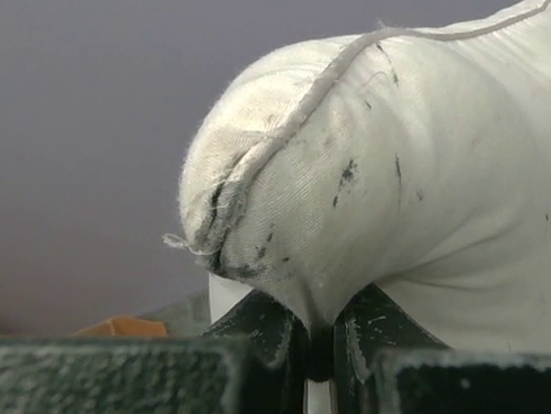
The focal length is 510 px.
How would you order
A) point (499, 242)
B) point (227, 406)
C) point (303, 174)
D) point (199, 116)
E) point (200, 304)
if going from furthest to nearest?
point (200, 304)
point (199, 116)
point (499, 242)
point (303, 174)
point (227, 406)

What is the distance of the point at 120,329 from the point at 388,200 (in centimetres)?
72.9

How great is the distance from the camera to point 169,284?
33.40 inches

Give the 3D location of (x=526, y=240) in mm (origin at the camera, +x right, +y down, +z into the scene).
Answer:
(85, 12, 165)

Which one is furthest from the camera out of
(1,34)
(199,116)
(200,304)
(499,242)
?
(200,304)

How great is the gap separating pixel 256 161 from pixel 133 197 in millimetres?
661

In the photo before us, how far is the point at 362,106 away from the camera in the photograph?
4.09 inches

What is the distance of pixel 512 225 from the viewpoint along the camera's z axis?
0.510 feet

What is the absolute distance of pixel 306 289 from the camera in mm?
92

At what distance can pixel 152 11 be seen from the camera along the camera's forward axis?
0.584m

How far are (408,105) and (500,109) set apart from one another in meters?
0.047

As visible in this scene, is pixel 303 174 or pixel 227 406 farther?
pixel 303 174

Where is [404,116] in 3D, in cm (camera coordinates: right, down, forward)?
(2.9, -2.0, 11.3)

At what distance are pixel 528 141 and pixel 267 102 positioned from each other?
4.04 inches

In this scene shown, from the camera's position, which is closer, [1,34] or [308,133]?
[308,133]

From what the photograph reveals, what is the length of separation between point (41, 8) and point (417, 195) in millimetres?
544

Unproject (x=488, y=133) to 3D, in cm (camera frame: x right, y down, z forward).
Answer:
(6.0, -2.1, 13.8)

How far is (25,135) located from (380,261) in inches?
23.40

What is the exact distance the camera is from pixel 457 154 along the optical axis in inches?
4.97

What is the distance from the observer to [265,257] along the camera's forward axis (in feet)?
0.293

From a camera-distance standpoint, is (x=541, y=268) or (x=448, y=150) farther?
(x=541, y=268)

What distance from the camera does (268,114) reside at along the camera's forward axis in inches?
3.77

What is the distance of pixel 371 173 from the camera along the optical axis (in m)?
0.100
